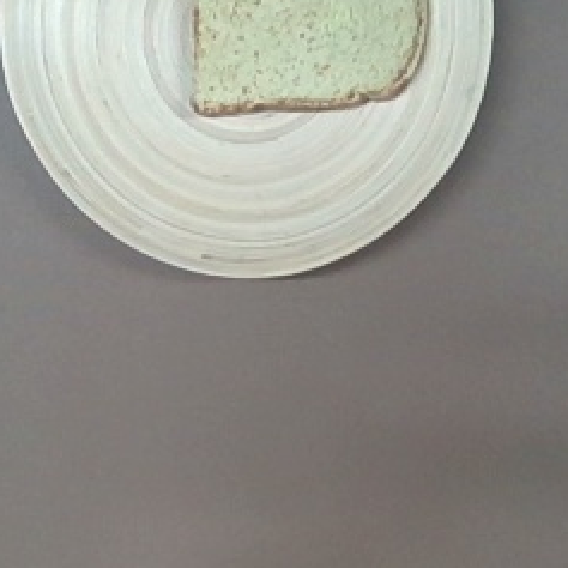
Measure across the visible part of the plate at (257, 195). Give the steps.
Real span: about 30.6 cm
Opposite edges: (1, 32), (492, 32)
Span in pixels = 492 - 1 = 491 px
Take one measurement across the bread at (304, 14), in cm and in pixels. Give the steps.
Real span: about 14.3 cm
Opposite edges: (196, 16), (426, 13)
Span in pixels = sqrt((426 - 196)^2 + (16 - 13)^2) = 230 px
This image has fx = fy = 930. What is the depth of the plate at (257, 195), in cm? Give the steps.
Depth = focal length * real span / span in pixels = 930 * 30.6 / 491 = 58.0 cm
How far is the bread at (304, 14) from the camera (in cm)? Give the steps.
Depth = focal length * real span / span in pixels = 930 * 14.3 / 230 = 57.8 cm
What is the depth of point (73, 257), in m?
0.643
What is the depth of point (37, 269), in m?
0.644
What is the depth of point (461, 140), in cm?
58.2
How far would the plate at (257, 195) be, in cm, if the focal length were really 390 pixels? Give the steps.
Depth = focal length * real span / span in pixels = 390 * 30.6 / 491 = 24.3 cm
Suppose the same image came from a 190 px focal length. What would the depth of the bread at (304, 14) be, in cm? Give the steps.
Depth = focal length * real span / span in pixels = 190 * 14.3 / 230 = 11.8 cm
